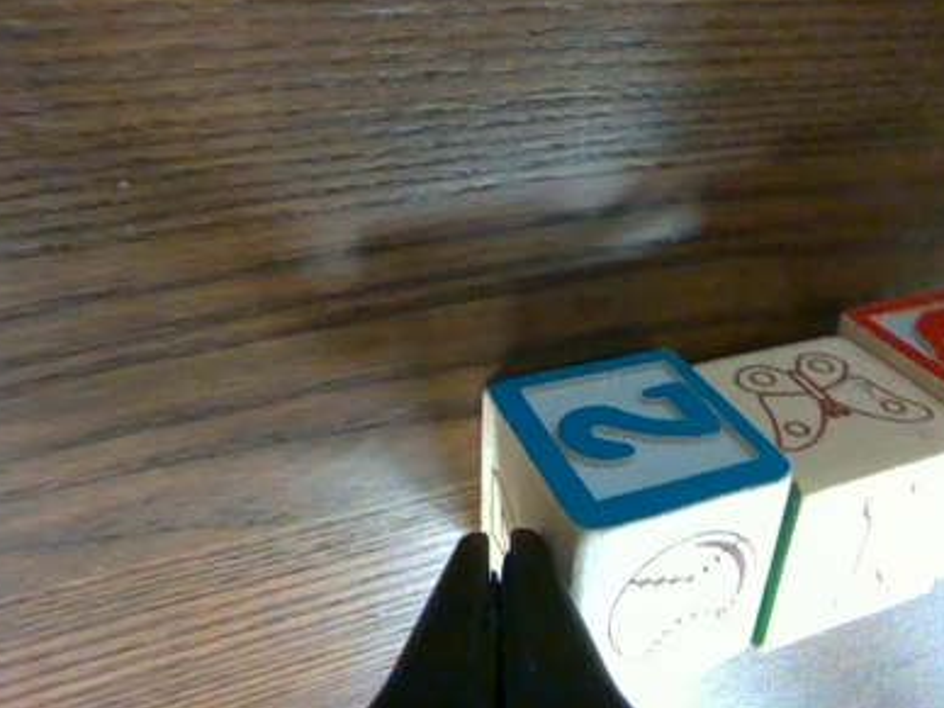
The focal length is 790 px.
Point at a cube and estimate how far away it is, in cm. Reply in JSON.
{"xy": [633, 470], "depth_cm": 9.4}
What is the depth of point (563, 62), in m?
0.093
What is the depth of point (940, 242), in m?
0.138
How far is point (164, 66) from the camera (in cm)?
7.6
